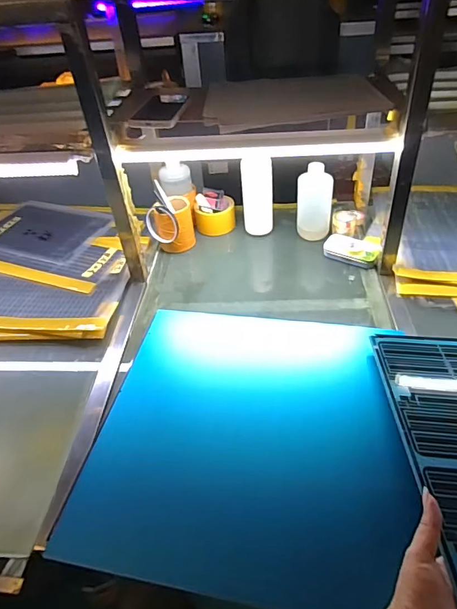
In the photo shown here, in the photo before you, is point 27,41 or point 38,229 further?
point 27,41

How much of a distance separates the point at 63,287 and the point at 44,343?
0.461ft

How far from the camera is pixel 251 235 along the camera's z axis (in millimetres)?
984

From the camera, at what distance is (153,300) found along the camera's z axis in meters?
0.819

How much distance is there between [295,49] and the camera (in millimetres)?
2400

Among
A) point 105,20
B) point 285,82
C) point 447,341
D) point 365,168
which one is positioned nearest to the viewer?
point 447,341

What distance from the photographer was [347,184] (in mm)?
1014

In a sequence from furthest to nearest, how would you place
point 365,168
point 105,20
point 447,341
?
point 365,168
point 105,20
point 447,341

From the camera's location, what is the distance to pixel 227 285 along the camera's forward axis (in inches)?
40.76

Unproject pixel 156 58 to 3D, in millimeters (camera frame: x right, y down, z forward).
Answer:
(-345, -1195, 1919)

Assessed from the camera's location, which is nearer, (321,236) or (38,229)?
(321,236)

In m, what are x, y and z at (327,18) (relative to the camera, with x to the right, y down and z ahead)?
(0.487, -1.418, 1.926)

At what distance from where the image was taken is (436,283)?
0.779m

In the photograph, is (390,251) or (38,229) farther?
(38,229)

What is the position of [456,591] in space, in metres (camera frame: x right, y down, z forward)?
(0.211, 0.262, 0.407)

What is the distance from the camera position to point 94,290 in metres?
0.831

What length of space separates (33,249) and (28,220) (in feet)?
0.476

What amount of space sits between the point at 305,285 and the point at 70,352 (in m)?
0.537

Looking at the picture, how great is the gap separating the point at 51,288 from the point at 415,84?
29.17 inches

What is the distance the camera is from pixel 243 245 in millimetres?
992

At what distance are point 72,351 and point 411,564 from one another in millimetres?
570

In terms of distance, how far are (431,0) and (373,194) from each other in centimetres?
54.6

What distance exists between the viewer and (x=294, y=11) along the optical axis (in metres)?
2.298
